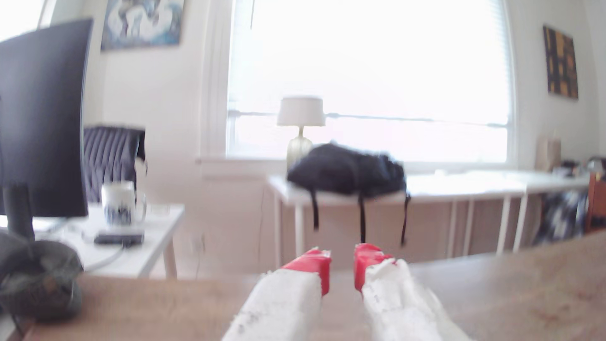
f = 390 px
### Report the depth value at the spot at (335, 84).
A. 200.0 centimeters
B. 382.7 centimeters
A

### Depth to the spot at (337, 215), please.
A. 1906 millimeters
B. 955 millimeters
A

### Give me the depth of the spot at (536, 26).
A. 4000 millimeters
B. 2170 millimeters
B

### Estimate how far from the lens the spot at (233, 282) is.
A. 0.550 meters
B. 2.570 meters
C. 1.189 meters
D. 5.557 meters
A

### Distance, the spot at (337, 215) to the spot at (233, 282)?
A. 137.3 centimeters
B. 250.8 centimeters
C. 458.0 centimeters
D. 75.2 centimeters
A

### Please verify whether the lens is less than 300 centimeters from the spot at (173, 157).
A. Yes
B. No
A

